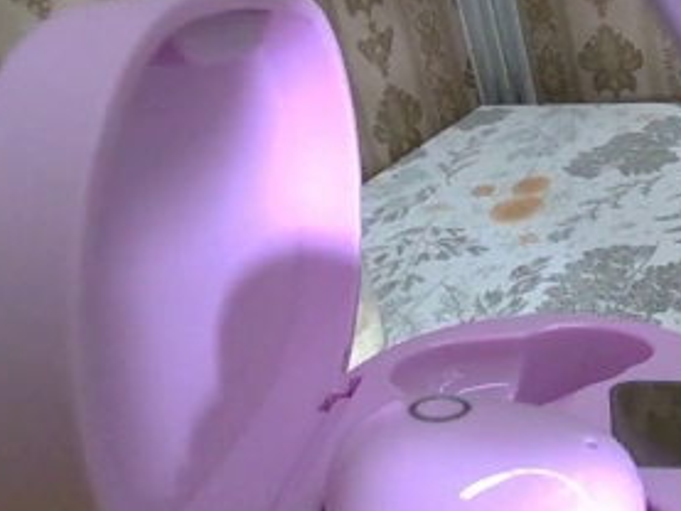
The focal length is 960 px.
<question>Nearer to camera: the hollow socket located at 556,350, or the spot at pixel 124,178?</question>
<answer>the spot at pixel 124,178</answer>
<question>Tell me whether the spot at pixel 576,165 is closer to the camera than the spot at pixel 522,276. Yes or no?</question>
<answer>no</answer>
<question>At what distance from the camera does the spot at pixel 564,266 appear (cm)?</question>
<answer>57.7 cm</answer>
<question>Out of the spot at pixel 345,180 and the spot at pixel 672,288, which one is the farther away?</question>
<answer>the spot at pixel 672,288</answer>
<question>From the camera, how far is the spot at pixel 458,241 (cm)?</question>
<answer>65.6 cm</answer>
